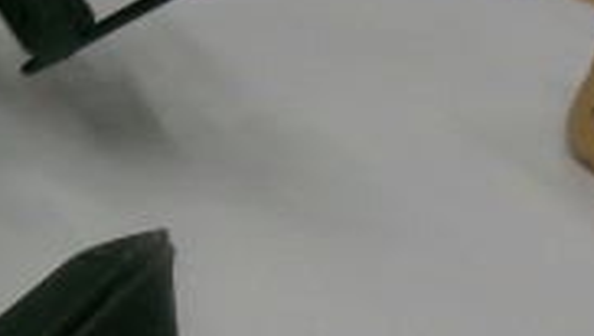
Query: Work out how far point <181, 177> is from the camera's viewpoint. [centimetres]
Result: roughly 34.4 cm
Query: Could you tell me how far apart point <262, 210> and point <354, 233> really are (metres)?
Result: roughly 0.043 m
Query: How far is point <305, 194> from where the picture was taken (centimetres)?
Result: roughly 32.8 cm
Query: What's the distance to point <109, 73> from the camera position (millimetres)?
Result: roughly 436 mm
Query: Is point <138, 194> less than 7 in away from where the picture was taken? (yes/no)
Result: no
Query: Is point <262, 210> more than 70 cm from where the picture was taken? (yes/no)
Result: no
